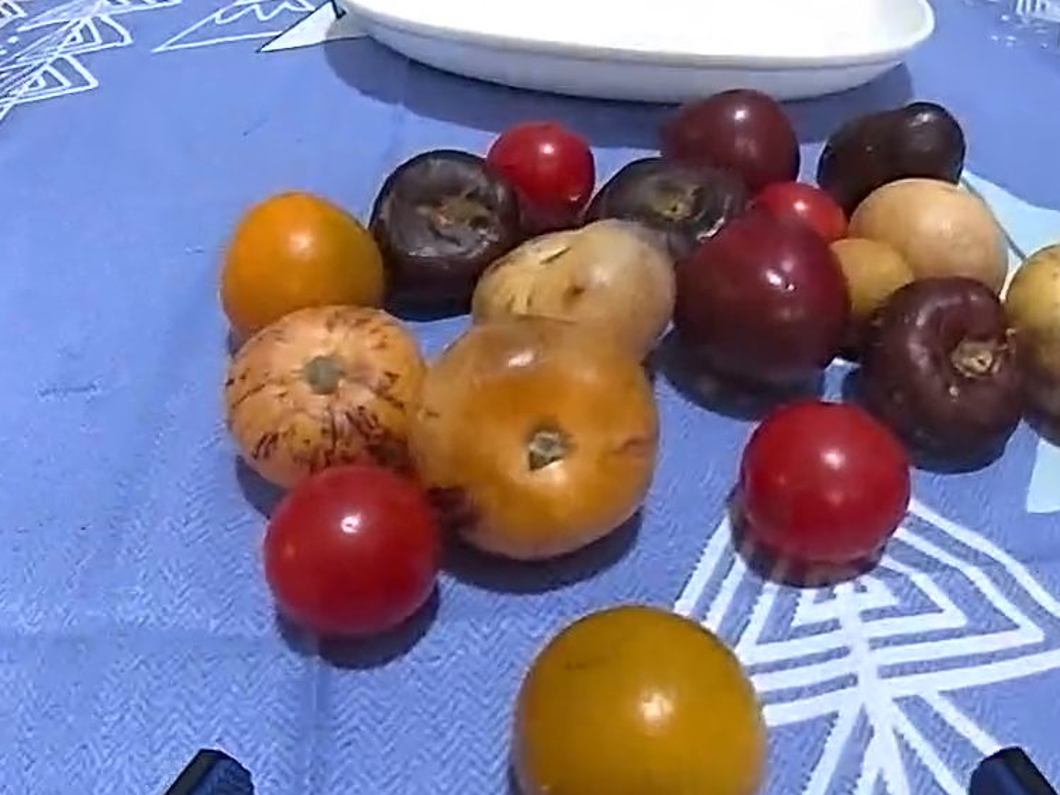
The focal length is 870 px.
The distance between the lens and the red tomato located at (351, 553) is 13 cm.
A gripper closing on the red tomato located at (351, 553) needs an opening of about 3 cm.
